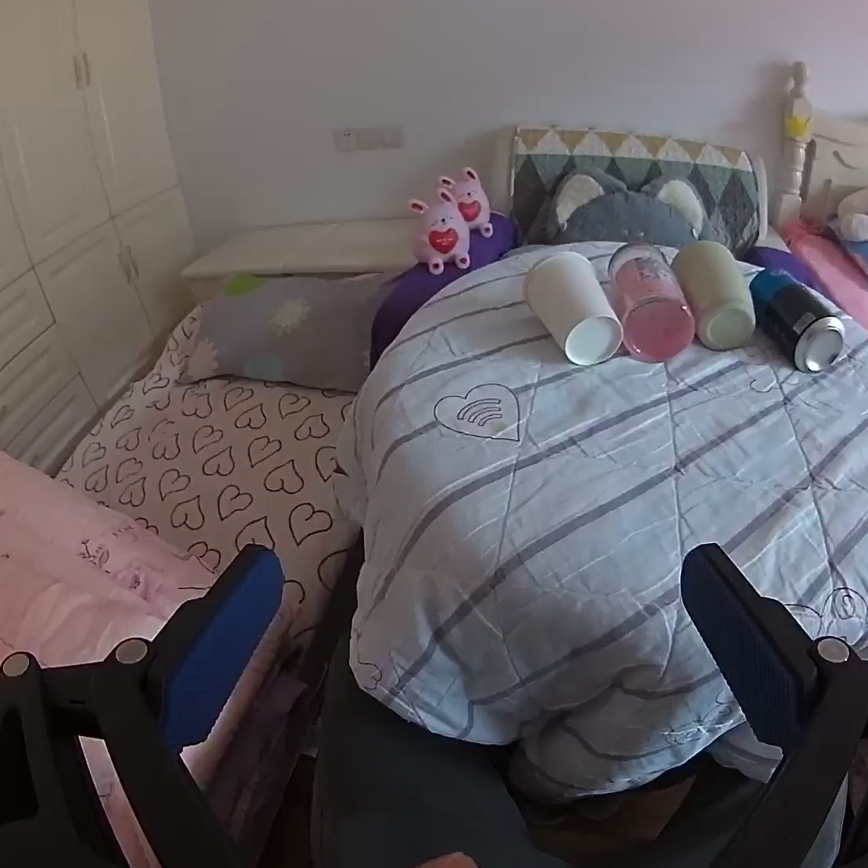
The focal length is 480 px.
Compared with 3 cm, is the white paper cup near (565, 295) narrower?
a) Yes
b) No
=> b
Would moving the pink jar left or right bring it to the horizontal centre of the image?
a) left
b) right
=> a
